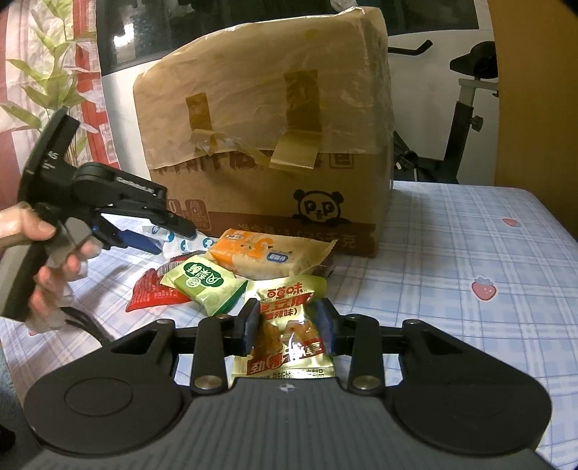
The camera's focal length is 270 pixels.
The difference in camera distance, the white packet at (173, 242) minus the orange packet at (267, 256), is 2.3 in.
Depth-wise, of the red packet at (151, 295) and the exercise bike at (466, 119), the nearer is the red packet.
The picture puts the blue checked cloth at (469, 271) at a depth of 7.9 in.
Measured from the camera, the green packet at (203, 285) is 8.5 in away.
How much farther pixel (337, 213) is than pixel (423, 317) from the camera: 2.5 in.
